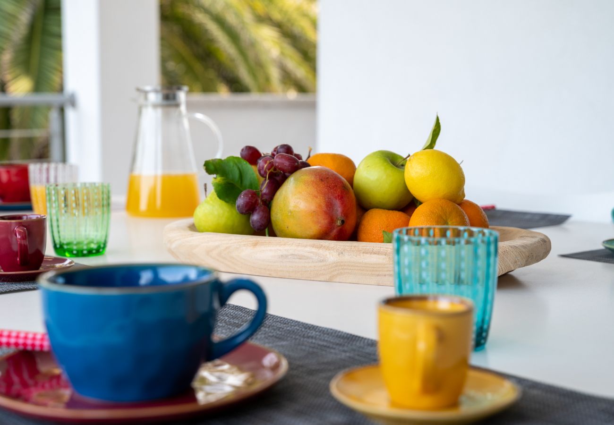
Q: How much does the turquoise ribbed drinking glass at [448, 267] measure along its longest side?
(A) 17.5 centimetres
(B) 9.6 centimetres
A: B
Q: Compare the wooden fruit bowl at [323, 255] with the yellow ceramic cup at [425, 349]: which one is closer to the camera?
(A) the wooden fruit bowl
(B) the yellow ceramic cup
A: B
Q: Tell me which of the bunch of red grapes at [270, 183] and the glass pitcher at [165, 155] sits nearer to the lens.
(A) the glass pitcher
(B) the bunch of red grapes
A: B
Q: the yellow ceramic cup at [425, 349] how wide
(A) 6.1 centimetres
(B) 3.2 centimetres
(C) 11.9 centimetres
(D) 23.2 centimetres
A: A
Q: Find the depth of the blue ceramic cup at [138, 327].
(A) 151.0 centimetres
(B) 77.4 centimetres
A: B
